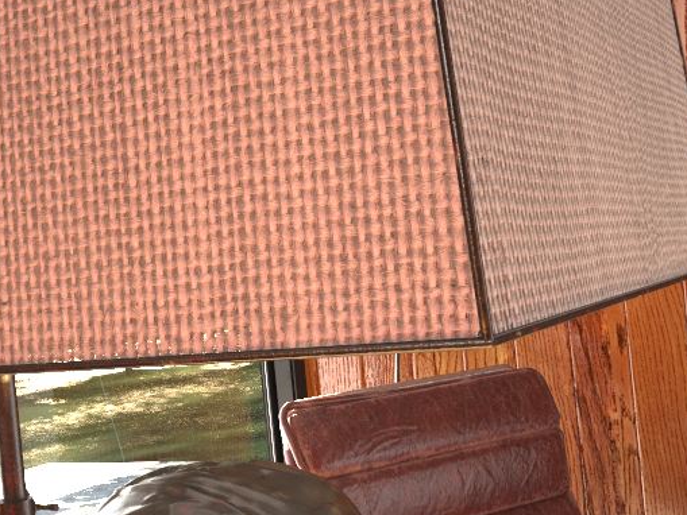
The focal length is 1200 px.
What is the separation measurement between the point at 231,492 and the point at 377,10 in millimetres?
200

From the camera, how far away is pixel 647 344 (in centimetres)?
244

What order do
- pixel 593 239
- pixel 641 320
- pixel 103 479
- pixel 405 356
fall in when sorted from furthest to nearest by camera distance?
pixel 405 356 → pixel 641 320 → pixel 103 479 → pixel 593 239

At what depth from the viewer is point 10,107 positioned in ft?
0.94

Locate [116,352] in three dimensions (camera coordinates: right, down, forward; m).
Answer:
(-0.05, 0.02, 0.27)

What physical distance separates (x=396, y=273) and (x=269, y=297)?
3 cm

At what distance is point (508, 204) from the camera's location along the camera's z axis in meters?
0.26

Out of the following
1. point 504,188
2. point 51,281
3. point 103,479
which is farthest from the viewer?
point 103,479

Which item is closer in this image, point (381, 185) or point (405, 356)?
point (381, 185)

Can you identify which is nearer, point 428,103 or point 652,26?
point 428,103

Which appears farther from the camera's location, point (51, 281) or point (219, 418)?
point (219, 418)

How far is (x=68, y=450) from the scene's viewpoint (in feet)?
6.80

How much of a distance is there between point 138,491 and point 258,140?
19cm

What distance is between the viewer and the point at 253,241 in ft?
0.84

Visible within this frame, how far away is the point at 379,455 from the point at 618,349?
724 mm

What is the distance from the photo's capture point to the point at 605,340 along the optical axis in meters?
2.47

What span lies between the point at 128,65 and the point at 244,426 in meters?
2.40

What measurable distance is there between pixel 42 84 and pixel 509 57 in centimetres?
11

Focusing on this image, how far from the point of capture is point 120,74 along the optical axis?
0.90ft

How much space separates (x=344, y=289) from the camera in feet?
0.81

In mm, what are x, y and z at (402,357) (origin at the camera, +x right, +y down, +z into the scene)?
(131, 224, 2665)

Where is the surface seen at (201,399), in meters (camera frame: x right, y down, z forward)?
(-0.29, 0.30, 2.48)

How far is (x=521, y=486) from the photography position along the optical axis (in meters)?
2.12
